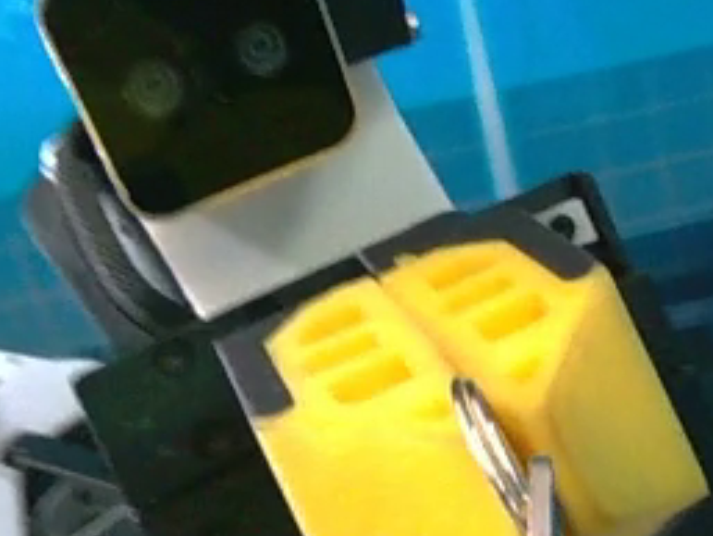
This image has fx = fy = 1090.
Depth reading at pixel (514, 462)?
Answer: Pixel (514, 462) lies at roughly 0.11 meters from the camera.
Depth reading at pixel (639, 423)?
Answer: Pixel (639, 423) lies at roughly 0.13 meters from the camera.
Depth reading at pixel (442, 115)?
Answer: Pixel (442, 115) lies at roughly 0.68 meters from the camera.
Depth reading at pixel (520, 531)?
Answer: Pixel (520, 531) lies at roughly 0.11 meters from the camera.
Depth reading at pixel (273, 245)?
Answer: Pixel (273, 245) lies at roughly 0.21 meters from the camera.
